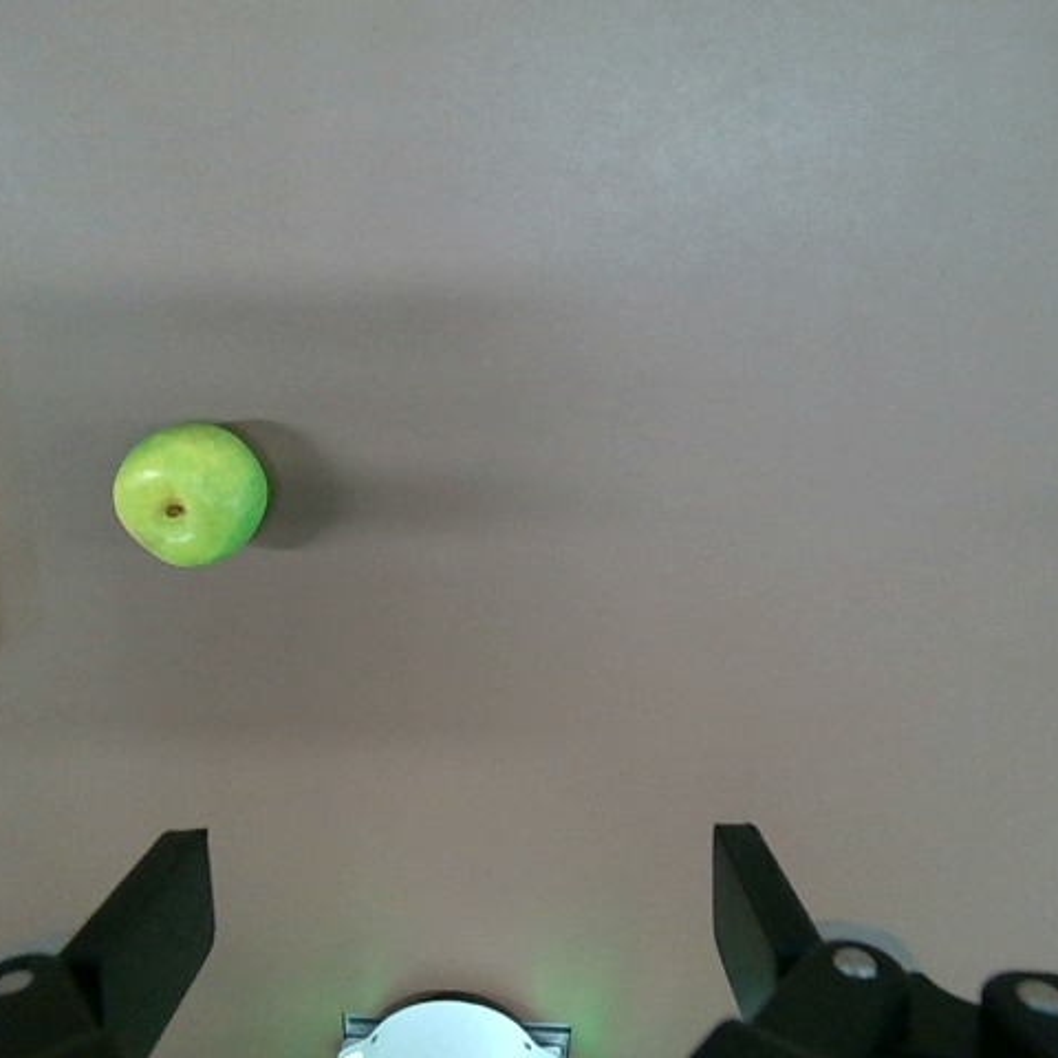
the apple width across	7.8cm.
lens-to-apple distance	46.1cm.
